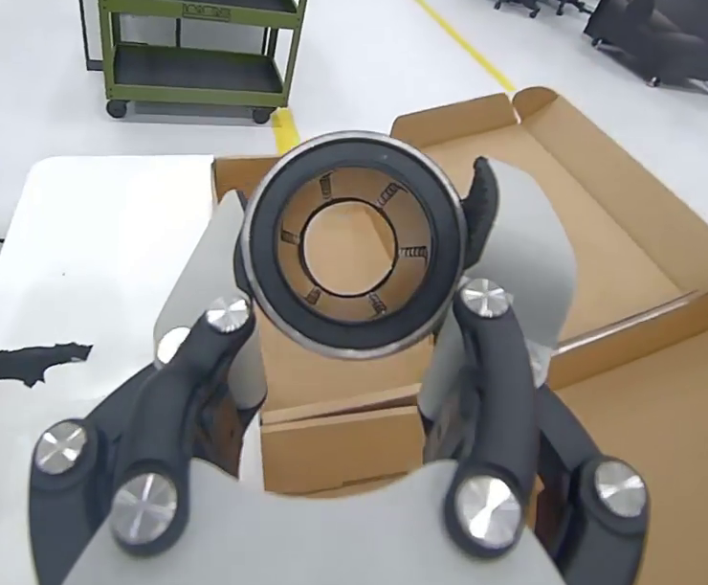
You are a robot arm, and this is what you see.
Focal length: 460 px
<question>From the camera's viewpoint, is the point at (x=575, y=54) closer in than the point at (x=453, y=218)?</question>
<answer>No.</answer>
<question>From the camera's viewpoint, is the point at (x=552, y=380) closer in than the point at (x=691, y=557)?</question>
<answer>No.</answer>
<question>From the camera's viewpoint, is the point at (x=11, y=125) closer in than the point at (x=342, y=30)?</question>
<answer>Yes.</answer>
